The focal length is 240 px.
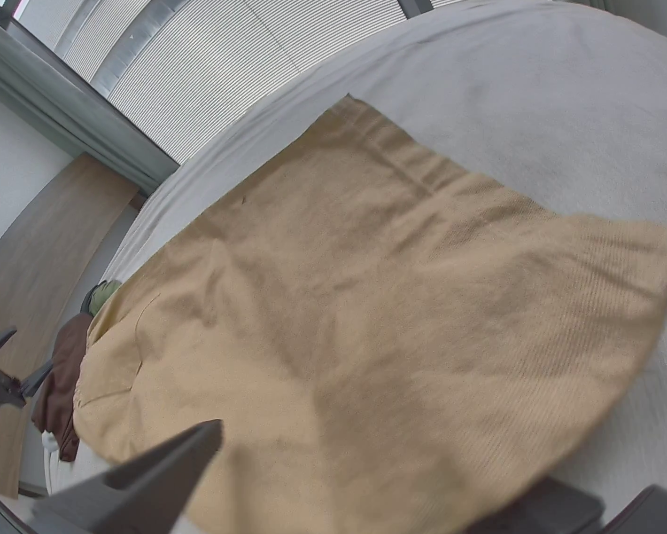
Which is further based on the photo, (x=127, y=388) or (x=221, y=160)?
(x=221, y=160)

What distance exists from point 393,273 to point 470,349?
0.049 meters

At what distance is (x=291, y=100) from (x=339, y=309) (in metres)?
0.543

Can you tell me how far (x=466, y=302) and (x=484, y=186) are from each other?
0.212ft

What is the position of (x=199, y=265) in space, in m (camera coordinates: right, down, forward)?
(-0.126, -0.004, 0.211)

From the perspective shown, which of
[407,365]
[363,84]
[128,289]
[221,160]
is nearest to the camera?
[407,365]

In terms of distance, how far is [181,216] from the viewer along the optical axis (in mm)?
404

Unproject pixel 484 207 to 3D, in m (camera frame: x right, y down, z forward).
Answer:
(0.072, -0.030, 0.106)

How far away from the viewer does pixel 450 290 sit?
0.306ft

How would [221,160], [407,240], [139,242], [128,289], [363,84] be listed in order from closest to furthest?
[407,240]
[128,289]
[363,84]
[221,160]
[139,242]

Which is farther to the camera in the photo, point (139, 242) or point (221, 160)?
point (139, 242)

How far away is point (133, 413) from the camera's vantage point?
129 millimetres

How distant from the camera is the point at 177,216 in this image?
0.423m

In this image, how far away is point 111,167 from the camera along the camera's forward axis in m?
0.950

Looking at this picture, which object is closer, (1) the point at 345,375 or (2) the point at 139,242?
(1) the point at 345,375

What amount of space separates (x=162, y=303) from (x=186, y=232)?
3.48 inches

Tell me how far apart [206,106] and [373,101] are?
1151 millimetres

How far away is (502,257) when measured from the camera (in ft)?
0.291

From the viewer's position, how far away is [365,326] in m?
0.106

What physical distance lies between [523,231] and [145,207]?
51.89 inches

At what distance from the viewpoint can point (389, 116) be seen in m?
0.205

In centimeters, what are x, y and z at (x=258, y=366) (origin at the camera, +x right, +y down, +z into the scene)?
(-4.1, 5.4, 12.1)

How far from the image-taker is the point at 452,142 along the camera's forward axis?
14.3 centimetres
